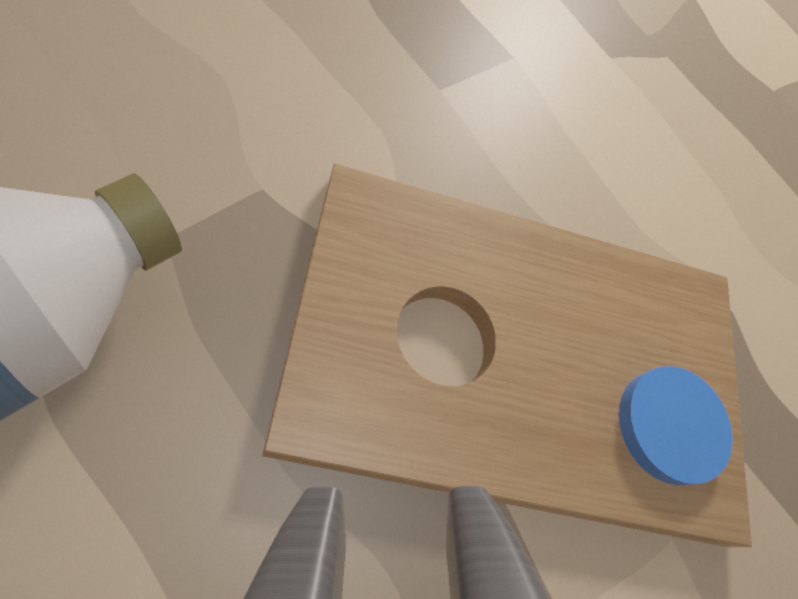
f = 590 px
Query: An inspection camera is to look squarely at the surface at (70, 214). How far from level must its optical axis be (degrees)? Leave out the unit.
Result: 54
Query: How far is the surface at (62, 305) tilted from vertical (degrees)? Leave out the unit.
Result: 32
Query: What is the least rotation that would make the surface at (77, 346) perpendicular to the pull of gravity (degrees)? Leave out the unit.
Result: 78
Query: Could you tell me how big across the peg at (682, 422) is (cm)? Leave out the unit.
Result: 4.8
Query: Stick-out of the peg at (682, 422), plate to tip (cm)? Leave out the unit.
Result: 0.8
